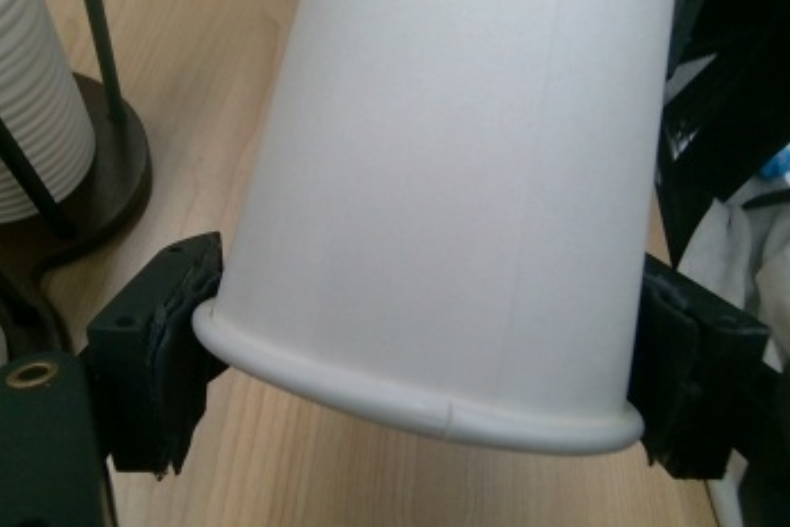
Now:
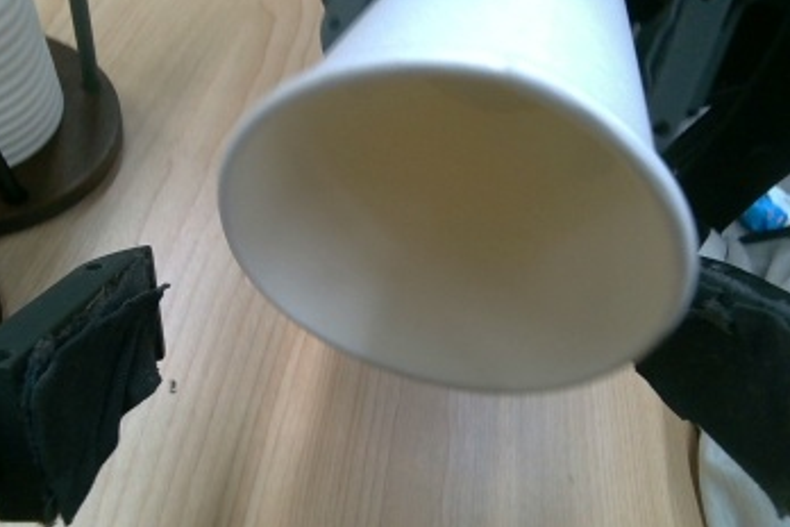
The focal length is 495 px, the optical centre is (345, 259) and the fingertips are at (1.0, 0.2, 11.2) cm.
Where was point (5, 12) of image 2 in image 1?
[38, 57]
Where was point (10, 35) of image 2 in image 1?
[45, 79]
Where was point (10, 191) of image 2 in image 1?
[60, 226]
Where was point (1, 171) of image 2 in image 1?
[49, 208]
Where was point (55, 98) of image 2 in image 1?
[88, 134]
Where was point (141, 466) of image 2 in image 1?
[203, 464]
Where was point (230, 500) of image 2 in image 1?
[282, 488]
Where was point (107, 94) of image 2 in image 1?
[133, 123]
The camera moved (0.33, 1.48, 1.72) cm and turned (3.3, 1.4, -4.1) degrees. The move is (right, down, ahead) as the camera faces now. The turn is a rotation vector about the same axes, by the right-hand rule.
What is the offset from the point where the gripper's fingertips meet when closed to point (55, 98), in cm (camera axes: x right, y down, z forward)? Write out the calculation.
Match in image 1: (88, 134)
Lens distortion: small
Corrected for the turn = (88, 134) rotated by (-3.3, -1.4, 4.1) degrees = (85, 144)
Parallax in y = 144 - 98 = 46 px
Pixels from centre = 144 - 259 = -115 px
Depth = (focal length · move down - pixels from centre · move ahead) / parallax = (495 · 1.48 - (-115) · 1.72) / 46 = (732.6 - (-197.8)) / 46 = 930.4 / 46 = 20.2 cm
Right of the camera ≈ -12.0 cm
Down from the camera ≈ -6.6 cm
Offset = (right, down, depth) - fingertips = (-12.0, -6.6, 20.2) - (1.0, 0.2, 11.2) = (-13.0, -6.8, 9.0) cm
Is that point where the fingertips would close? no
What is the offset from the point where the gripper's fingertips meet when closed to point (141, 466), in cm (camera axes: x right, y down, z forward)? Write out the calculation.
Match in image 1: (203, 464)
Lens distortion: small
Corrected for the turn = (203, 464) rotated by (-3.3, -1.4, 4.1) degrees = (170, 488)
Parallax in x = 170 - 141 = 29 px
Pixels from centre = 170 - 345 = -175 px
Depth = (focal length · move right - pixels from centre · move ahead) / parallax = (495 · 0.33 - (-175) · 1.72) / 29 = (163.35 - (-301)) / 29 = 464.35 / 29 = 16.0 cm
Right of the camera = (x - centre x) · depth / focal length = (141 - 345) · 16.0 / 495 = -6.6 cm
Down from the camera = (y - centre y) · depth / focal length = (466 - 259) · 16.0 / 495 = 6.7 cm
Offset = (right, down, depth) - fingertips = (-6.6, 6.7, 16.0) - (1.0, 0.2, 11.2) = (-7.6, 6.5, 4.8) cm
Is that point where the fingertips would close? no
